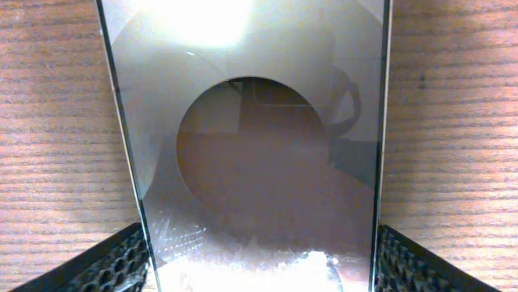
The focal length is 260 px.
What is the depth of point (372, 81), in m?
0.079
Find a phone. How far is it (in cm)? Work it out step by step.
Position in the image: (248, 77)
Edges: (125, 145), (382, 145)
Apparent span = 382 - 125 = 257 px
Actual span: about 8.3 cm
Distance = focal length * actual span / apparent span = 260 * 8.3 / 257 = 8.4 cm
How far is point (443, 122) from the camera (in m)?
0.084
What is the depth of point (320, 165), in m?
0.084
